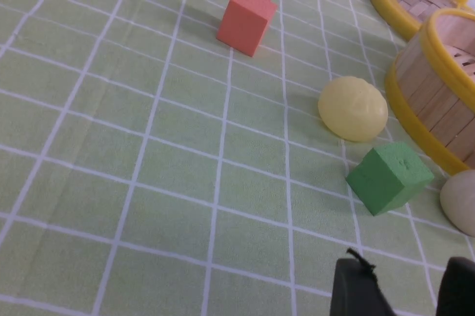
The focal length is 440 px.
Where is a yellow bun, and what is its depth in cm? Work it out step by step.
Position in the image: (351, 102)
Opposite edges: (322, 89), (383, 128)
Size in the image = sqrt((383 - 322)**2 + (128 - 89)**2) = 72 px
Physical size ~ 5.4 cm
Distance from the camera = focal length * physical size / size in the image = 440 * 5.4 / 72 = 33.0 cm
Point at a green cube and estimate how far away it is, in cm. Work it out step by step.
Position in the image: (392, 174)
Opposite edges: (360, 199), (415, 153)
Size in the image = sqrt((415 - 360)**2 + (199 - 153)**2) = 72 px
Physical size ~ 4.8 cm
Distance from the camera = focal length * physical size / size in the image = 440 * 4.8 / 72 = 29.3 cm
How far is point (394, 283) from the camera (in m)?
0.27
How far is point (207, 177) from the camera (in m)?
0.26
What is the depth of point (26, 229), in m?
0.20
